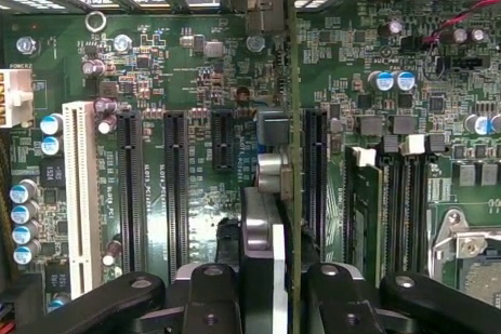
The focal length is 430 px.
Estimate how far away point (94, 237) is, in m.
0.19
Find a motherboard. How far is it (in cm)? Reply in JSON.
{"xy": [443, 148], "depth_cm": 17.9}
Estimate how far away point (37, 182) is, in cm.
18.9
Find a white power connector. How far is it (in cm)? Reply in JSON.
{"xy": [17, 82], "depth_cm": 17.3}
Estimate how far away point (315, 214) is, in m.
0.19
